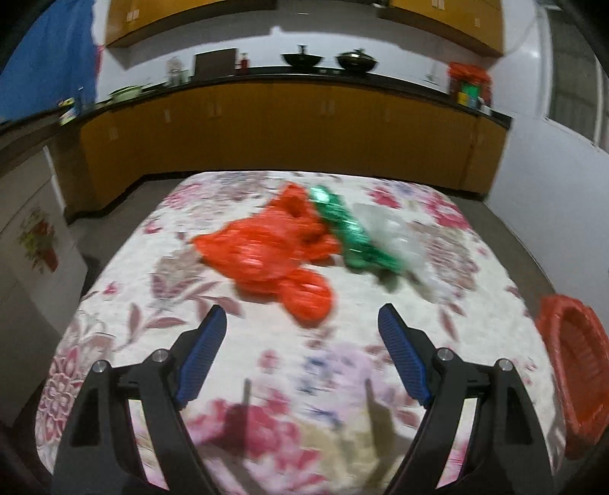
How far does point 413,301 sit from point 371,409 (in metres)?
0.118

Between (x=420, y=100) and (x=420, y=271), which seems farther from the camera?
(x=420, y=100)

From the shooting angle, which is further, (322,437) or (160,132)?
(160,132)

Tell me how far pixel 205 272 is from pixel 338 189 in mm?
260

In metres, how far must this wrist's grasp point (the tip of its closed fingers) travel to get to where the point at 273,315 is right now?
0.075

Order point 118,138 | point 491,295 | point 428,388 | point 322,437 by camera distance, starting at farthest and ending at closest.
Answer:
1. point 118,138
2. point 491,295
3. point 322,437
4. point 428,388

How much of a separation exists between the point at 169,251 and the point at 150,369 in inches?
9.20

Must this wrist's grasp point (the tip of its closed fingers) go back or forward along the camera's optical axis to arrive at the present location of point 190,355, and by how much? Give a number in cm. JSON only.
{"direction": "back", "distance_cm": 6.5}

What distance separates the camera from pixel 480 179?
151.2 cm

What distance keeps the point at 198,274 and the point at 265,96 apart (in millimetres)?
1460

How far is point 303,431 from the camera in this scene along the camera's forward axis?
12.0 cm

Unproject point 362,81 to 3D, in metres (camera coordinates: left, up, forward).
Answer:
(-0.381, 1.071, 1.185)

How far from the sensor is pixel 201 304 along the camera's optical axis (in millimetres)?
200

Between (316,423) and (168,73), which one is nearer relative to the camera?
(316,423)

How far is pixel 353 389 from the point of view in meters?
0.146

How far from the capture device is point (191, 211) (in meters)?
0.327

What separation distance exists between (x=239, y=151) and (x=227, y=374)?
162.5cm

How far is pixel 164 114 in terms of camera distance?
1300 mm

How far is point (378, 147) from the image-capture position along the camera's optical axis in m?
1.464

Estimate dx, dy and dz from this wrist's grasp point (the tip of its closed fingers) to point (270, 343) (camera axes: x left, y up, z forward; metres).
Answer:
(0.026, -0.041, 0.045)

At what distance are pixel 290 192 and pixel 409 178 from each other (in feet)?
5.365

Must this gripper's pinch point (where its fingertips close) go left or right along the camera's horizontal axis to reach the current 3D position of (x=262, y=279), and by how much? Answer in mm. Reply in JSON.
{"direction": "left", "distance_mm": 34}

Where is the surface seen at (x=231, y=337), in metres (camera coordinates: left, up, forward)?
(0.058, -0.073, 0.176)

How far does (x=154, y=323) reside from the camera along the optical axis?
176 mm

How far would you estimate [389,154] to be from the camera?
1491 mm

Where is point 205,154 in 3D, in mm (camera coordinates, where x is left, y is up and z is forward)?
(720, 695, 1526)

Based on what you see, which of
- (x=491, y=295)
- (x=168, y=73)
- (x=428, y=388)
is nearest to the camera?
(x=428, y=388)
